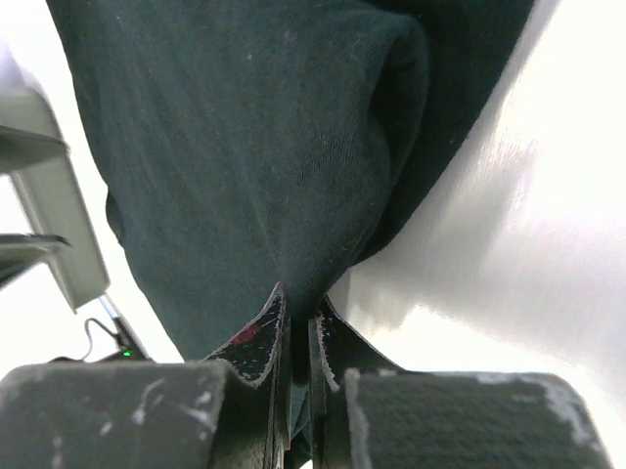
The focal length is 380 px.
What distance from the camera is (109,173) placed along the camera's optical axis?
27.0cm

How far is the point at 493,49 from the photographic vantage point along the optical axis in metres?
0.081

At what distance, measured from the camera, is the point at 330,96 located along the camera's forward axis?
0.319ft

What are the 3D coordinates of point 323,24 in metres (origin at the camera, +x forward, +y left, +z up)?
(0.095, -0.003, 0.053)

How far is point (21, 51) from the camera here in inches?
19.88

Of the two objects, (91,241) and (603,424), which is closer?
(603,424)

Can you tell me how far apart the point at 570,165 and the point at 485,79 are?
0.085 feet

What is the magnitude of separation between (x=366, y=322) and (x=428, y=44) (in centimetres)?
9.7

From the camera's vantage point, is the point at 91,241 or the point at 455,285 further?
the point at 91,241

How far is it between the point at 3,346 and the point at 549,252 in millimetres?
993

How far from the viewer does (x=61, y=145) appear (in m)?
0.305

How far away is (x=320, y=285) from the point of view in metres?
0.118

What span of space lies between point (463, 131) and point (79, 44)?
227mm

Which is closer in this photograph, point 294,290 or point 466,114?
point 466,114

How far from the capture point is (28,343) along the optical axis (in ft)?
2.635

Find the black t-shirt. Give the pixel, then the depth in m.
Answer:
(264, 166), 0.129 m

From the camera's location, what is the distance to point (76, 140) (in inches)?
17.10

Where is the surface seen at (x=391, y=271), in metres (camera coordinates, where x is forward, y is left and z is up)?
(0.127, -0.026, -0.011)
